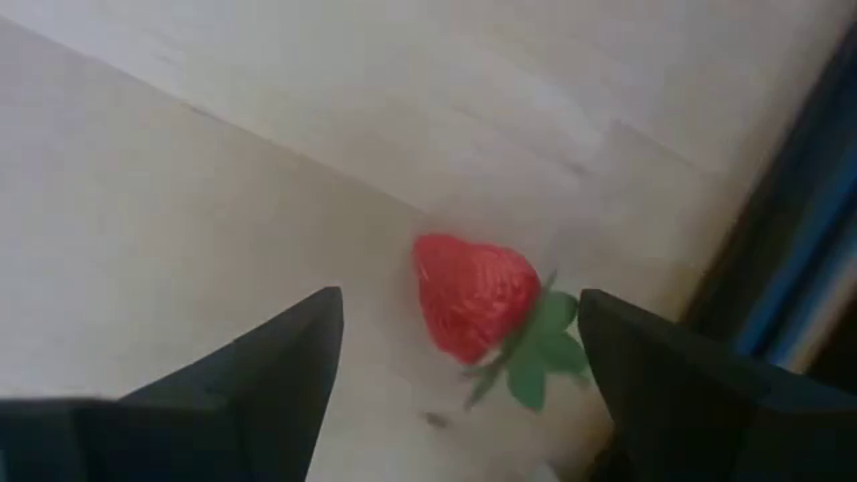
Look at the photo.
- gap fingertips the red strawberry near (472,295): 1.3 cm
